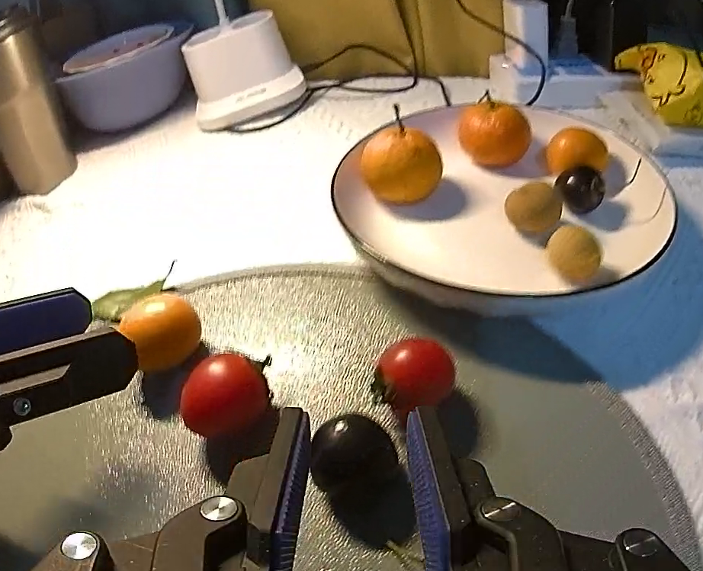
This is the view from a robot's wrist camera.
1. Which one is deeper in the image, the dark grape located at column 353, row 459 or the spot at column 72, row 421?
The spot at column 72, row 421
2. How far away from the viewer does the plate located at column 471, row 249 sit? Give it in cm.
22.2cm
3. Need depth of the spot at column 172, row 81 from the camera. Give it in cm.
40.6cm
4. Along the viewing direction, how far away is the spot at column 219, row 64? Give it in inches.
15.1in
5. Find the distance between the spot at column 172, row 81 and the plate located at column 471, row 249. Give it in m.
0.349m
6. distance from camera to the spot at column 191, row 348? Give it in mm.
190mm
